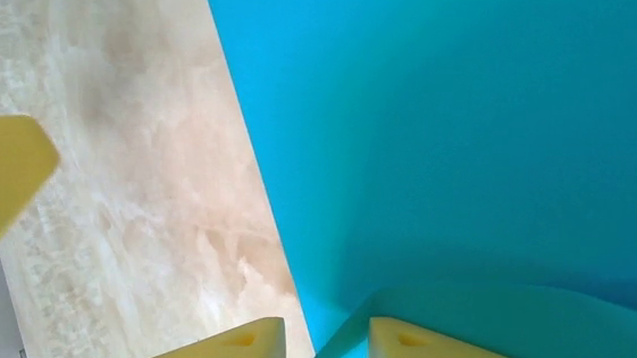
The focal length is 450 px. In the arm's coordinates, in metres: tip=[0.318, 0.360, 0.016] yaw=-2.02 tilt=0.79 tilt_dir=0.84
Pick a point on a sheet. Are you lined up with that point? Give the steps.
Sheet: pixel (451, 97)
Spot straight below the gripper: (348, 326)
Error right in the picture: about 0.021 m
Error up in the picture: about 0.050 m
Picture right, in the arm's axes = (cos(yaw), sin(yaw)) = (cos(-2.02), sin(-2.02)) = (-0.434, -0.901)
Picture up, in the arm's axes = (-sin(yaw), cos(yaw)) = (0.901, -0.434)
Move = error right * picture right + error up * picture up = 0.021 * (-0.434, -0.901) + 0.050 * (0.901, -0.434) = (0.036, -0.041) m
Goal = tip + move = (0.318, 0.360) + (0.036, -0.041) = (0.354, 0.319) m
Length of the move = sqrt(0.036^2 + (-0.041)^2) = 0.055 m
Lined up (within 0.02 m)? 0.055 >= 0.02, so no
